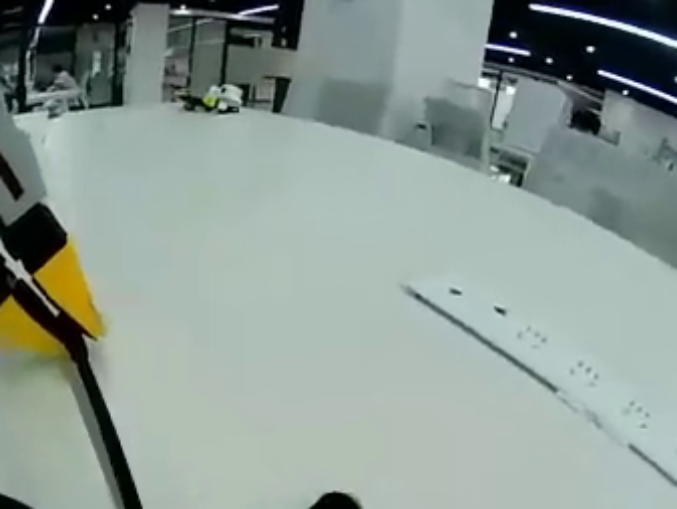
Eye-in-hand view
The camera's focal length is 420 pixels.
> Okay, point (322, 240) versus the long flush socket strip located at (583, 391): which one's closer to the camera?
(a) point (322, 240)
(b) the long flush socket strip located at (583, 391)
b
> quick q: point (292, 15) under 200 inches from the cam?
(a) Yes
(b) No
a
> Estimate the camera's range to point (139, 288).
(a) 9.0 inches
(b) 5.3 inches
a
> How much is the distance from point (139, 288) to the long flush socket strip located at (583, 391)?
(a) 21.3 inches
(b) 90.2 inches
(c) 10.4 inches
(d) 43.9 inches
c
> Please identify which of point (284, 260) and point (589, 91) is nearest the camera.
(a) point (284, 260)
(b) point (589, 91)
a
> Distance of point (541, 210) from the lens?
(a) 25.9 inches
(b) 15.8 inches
a
